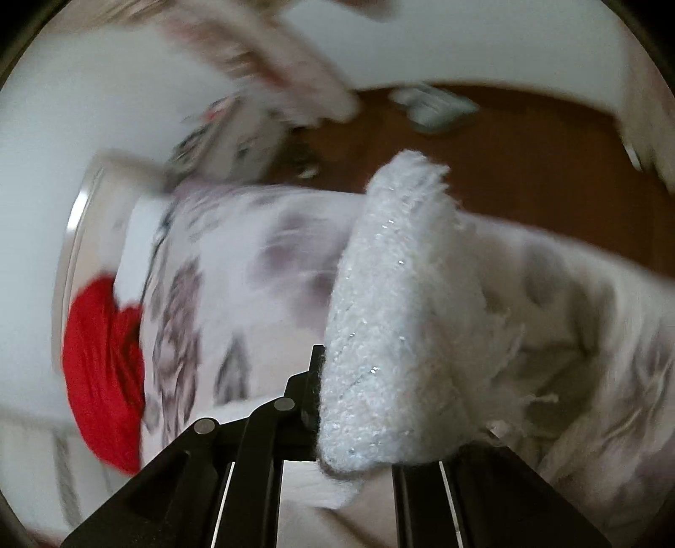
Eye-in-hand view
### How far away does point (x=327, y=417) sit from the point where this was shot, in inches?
I'd estimate 2.9 inches.

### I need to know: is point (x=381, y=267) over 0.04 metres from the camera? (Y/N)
Y

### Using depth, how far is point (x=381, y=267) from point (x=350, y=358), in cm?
It comes to 3.2 centimetres.

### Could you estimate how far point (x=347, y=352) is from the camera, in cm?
8.1 centimetres or so.

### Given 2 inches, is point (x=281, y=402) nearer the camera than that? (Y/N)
N

